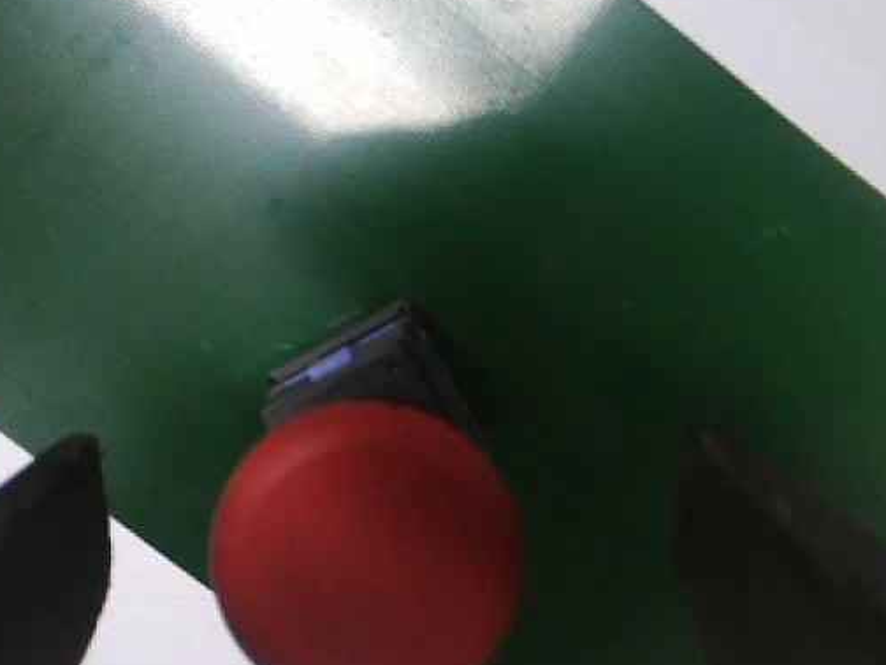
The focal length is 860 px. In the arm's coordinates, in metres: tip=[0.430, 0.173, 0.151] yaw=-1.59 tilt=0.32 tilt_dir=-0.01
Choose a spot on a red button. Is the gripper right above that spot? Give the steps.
Red button: pixel (368, 556)
Where the gripper would land: (414, 500)
Gap right in the picture ≈ -0.006 m
Gap up in the picture ≈ -0.004 m
Picture right, in the arm's axes = (cos(yaw), sin(yaw)) = (cos(-1.59), sin(-1.59)) = (-0.019, -1.000)
Picture up, in the arm's axes = (-sin(yaw), cos(yaw)) = (1.000, -0.019)
Move = gap right × picture right + gap up × picture up = -0.006 × (-0.019, -1.000) + (-0.004) × (1.000, -0.019) = (-0.004, 0.006) m
Target = tip + move = (0.430, 0.173) + (-0.004, 0.006) = (0.426, 0.179) m
Length of the move = √((-0.004)² + 0.006²) = 0.007 m
Lined up (within 0.02 m)? 0.007 < 0.02, so yes
